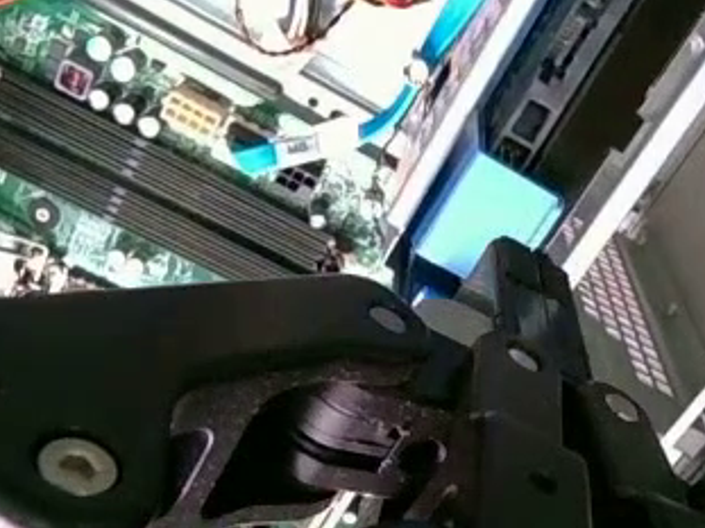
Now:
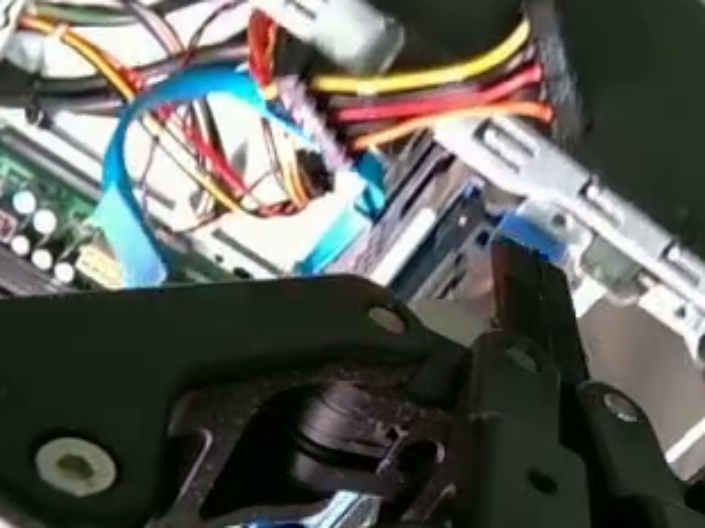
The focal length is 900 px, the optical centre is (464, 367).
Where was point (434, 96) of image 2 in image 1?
out of view
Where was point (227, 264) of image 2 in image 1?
[323, 107]
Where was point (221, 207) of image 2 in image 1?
[314, 30]
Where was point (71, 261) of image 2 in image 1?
[155, 114]
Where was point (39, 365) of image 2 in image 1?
on the gripper
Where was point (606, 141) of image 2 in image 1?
out of view
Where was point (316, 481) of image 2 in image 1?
on the gripper
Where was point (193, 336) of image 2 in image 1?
on the gripper
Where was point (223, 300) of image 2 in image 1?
on the gripper
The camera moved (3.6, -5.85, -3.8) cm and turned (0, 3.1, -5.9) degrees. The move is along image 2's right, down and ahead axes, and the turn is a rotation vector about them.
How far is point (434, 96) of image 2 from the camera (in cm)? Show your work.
Same point in image 1: out of view, so can't triangulate
Estimated depth ≈ 16.0 cm
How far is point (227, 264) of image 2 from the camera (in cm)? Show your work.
Same point in image 1: (323, 107)
Lens distortion: small
Corrected for the turn = (323, 107) rotated by (0, -3.1, 5.9) degrees = (301, 89)
Parallax in y = 89 - 264 = -175 px
Pixels from centre = 89 - 367 = -278 px
Depth = (focal length · move down - pixels from centre · move ahead) / parallax = (900 · (-5.85) - (-278) · (-3.8)) / (-175) = (-5265 - 1056.4) / (-175) = -6321.4 / (-175) = 36.1 cm
